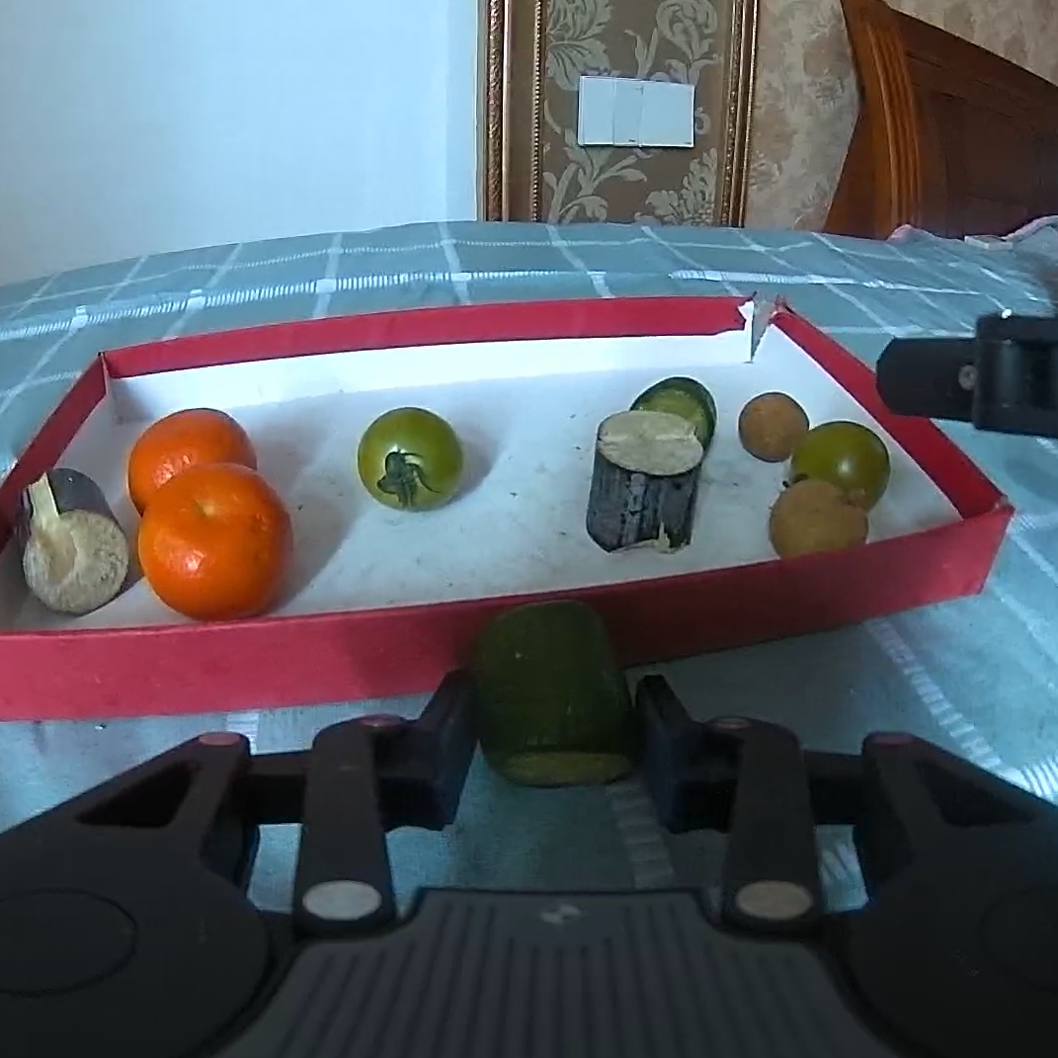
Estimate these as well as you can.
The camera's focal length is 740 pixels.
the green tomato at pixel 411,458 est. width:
3.3 centimetres
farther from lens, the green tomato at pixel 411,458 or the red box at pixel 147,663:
the green tomato
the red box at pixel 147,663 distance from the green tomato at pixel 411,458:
10.1 centimetres
